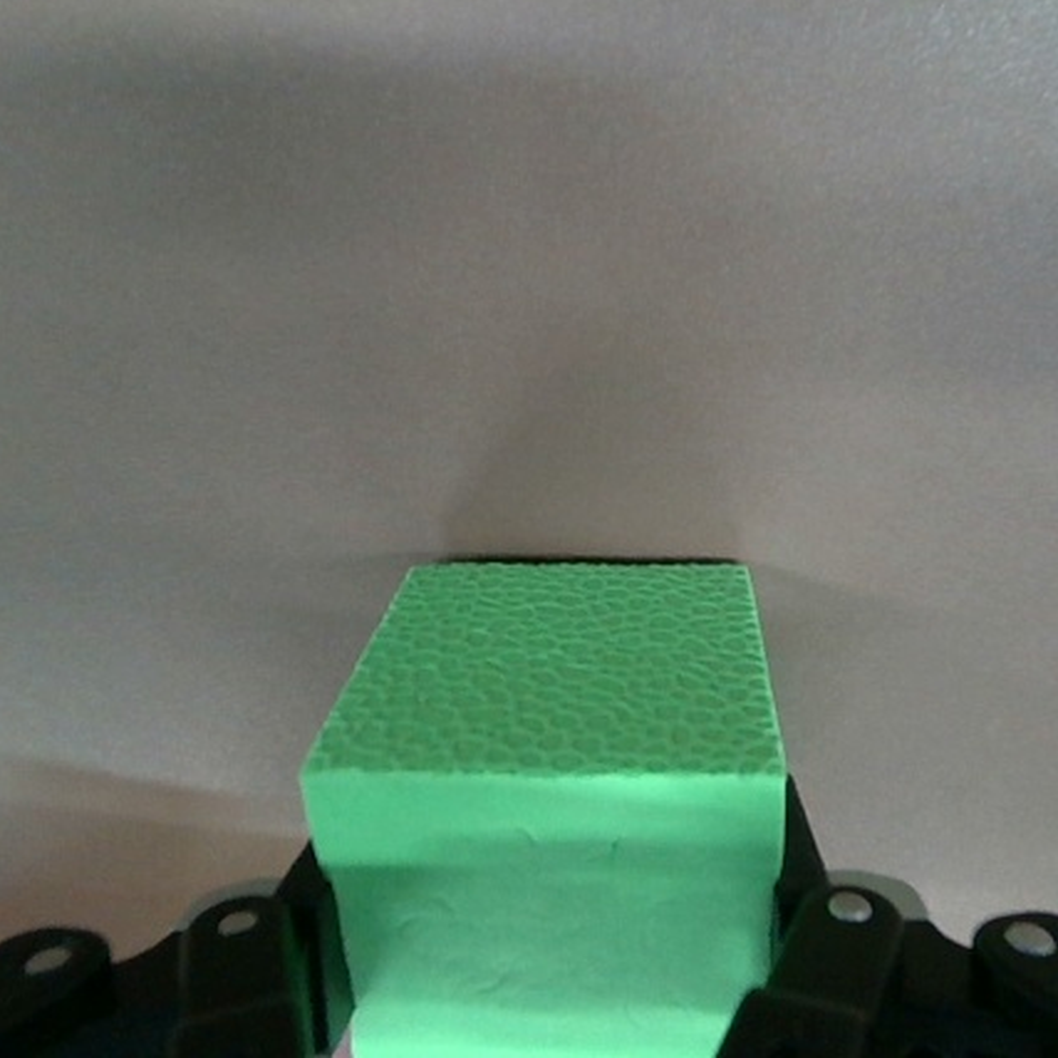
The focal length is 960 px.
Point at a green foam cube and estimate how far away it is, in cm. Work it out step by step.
Pixel: (546, 766)
Endpoints: (308, 810), (784, 810)
Size in the image = 784 − 308 = 476 px
Real size ≈ 5.8 cm
Distance = focal length × real size / size in the image = 960 × 5.8 / 476 = 11.7 cm
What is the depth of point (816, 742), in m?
0.186
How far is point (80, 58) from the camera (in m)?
0.145
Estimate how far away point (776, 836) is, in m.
0.116
